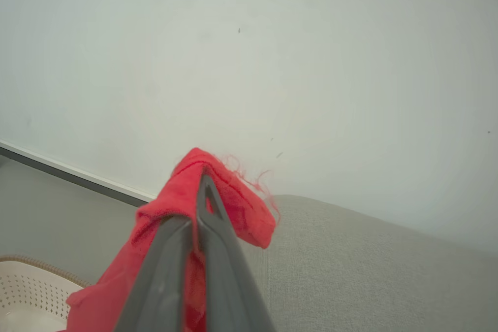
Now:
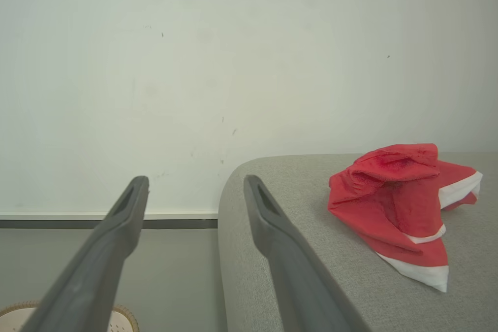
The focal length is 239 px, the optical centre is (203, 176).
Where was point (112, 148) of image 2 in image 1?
[153, 129]
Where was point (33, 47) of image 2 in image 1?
[106, 5]
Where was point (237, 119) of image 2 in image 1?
[289, 142]
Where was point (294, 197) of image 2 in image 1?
[323, 265]
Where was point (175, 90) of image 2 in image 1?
[234, 92]
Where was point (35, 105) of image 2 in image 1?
[92, 63]
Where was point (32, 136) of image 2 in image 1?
[81, 92]
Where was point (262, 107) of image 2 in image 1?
[320, 139]
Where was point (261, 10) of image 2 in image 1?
[361, 34]
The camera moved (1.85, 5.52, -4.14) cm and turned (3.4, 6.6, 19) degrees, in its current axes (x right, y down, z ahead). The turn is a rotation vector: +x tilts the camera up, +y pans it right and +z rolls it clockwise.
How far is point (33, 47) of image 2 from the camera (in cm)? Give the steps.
Match in image 1: (106, 5)
Lens distortion: too large to triangulate
Depth by eye ~ 57.4 cm
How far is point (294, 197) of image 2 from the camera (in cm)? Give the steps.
Match in image 1: (323, 265)
Lens distortion: small
Corrected for the turn = (323, 265) rotated by (-3.4, -6.6, -19) degrees = (316, 237)
Shift in y = 237 - 197 = 40 px
Pixels from centre = 237 - 176 = 61 px
Depth = (focal length * move down - pixels from centre * move ahead) / shift = (239 * 5.52 - 61 * (-4.14)) / 40 = (1319.28 - (-252.54)) / 40 = 1571.82 / 40 = 39.3 cm
